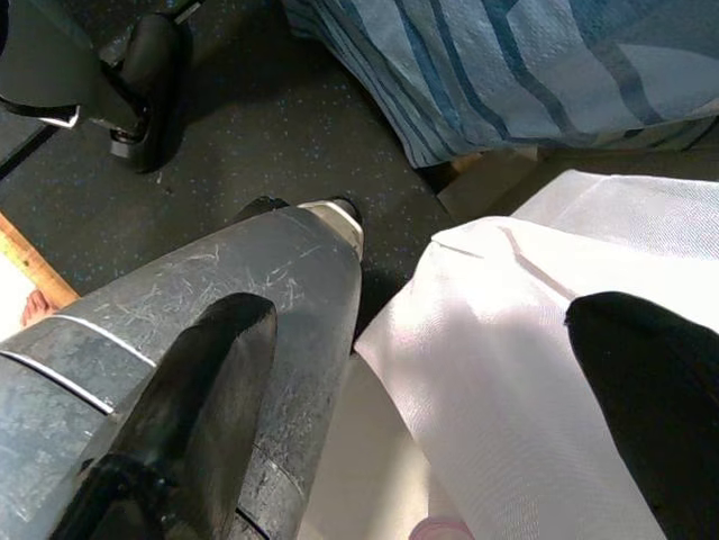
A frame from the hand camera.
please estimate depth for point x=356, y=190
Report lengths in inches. Approximately 24in.
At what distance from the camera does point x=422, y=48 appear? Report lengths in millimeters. Around 290mm.
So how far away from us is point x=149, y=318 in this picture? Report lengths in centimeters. The camera is 9cm from point x=149, y=318.
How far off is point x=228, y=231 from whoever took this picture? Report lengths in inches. Maybe 6in.
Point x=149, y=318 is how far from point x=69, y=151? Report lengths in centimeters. Roughly 64cm.
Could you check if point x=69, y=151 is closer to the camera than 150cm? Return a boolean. true
